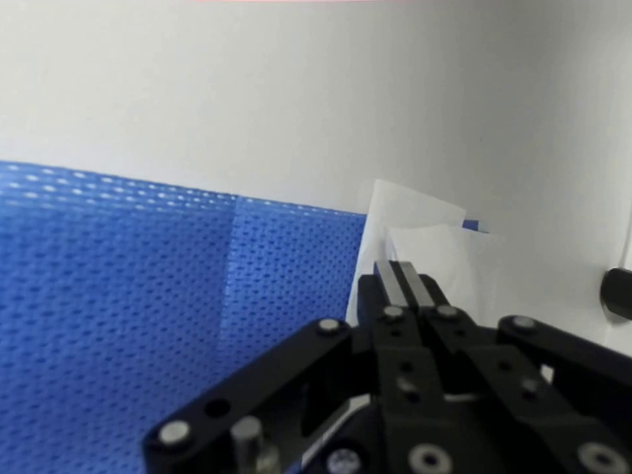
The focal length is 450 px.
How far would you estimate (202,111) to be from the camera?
149 millimetres

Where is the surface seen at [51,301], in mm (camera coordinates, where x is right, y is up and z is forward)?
(-75, -18, 126)

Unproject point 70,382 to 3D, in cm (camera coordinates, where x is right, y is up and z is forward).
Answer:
(-7.4, -4.3, 13.3)

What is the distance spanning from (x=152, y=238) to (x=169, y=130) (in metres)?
0.04

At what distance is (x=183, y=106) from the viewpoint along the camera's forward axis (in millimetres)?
145

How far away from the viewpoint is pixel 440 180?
24.2cm

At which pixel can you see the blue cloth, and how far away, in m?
[108, 303], 0.138 m

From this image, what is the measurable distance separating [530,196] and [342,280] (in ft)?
0.57

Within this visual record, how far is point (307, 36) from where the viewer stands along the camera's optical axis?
0.17m

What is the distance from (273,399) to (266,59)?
120mm

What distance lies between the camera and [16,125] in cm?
11.8

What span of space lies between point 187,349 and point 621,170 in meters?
0.42

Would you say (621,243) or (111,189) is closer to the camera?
(111,189)

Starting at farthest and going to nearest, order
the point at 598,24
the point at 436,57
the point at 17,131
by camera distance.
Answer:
the point at 598,24
the point at 436,57
the point at 17,131

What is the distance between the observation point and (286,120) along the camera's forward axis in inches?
6.73

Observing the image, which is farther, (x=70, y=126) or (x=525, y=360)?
(x=70, y=126)

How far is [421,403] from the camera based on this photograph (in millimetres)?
84

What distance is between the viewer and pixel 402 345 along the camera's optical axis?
4.31 inches
